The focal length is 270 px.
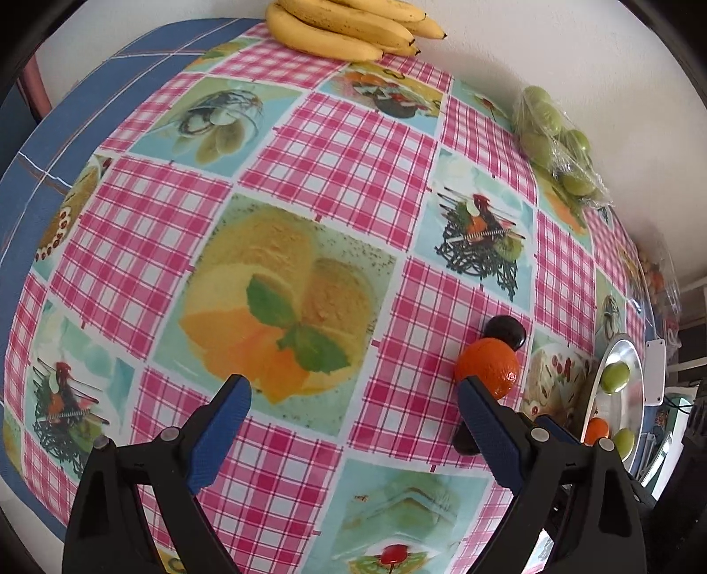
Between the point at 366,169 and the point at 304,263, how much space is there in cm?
8.8

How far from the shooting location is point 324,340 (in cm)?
14.8

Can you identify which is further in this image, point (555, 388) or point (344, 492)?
point (555, 388)

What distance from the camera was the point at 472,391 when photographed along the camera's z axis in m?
0.097

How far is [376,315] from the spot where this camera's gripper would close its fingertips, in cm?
4.2

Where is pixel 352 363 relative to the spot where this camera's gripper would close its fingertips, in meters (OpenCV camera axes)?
(0.000, -0.001, 0.019)

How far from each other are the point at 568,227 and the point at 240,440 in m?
0.368

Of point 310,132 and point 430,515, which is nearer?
point 430,515

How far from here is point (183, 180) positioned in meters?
0.147

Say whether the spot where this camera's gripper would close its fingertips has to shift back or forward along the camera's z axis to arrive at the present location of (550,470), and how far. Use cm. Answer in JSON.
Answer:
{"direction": "back", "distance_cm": 8.2}

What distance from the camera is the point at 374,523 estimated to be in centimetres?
12.7

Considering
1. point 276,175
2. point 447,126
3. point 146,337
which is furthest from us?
point 447,126

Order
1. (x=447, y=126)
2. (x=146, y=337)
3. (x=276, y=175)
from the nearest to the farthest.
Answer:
(x=146, y=337), (x=276, y=175), (x=447, y=126)

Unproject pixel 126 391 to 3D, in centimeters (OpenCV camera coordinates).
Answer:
(-13.3, 5.2, 11.2)

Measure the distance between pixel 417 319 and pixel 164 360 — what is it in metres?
0.153

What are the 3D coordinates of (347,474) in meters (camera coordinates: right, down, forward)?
(-0.003, 0.098, 0.133)

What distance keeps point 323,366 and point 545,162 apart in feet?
1.080

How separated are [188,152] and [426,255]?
19.3 cm

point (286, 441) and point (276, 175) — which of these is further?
point (276, 175)

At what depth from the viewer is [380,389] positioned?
149 millimetres

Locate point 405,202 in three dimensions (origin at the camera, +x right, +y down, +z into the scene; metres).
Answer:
(0.038, -0.072, 0.181)

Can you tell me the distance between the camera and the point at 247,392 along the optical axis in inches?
4.05

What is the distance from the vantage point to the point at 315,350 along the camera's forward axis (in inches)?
5.75

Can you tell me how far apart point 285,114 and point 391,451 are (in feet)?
0.843

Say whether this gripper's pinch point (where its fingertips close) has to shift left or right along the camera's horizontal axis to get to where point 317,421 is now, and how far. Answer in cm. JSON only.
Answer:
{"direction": "left", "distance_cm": 1.9}

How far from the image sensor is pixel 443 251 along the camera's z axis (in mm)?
181

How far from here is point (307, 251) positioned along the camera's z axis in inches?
6.20
